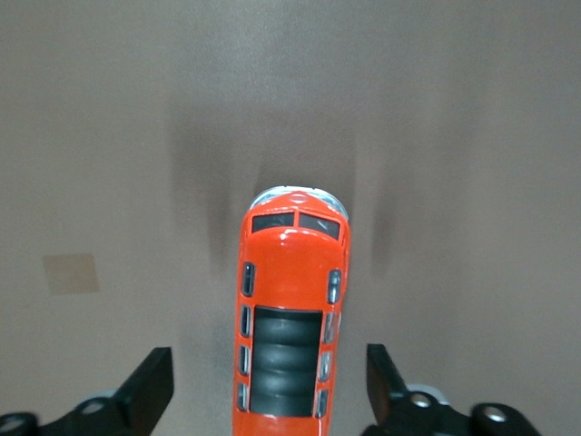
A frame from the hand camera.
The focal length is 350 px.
The spot at column 37, row 255 lies at roughly 194 millimeters from the camera.
As the crow flies, the spot at column 37, row 255 to the spot at column 379, row 384 is 190 millimeters.
From the viewpoint of this photo, the spot at column 232, row 143 is 179 millimeters away.
Relative to the camera, the spot at column 133, row 182 sits at a depth of 184 millimeters.
The spot at column 94, row 77 and the spot at column 159, row 138 are 43 millimeters apart.
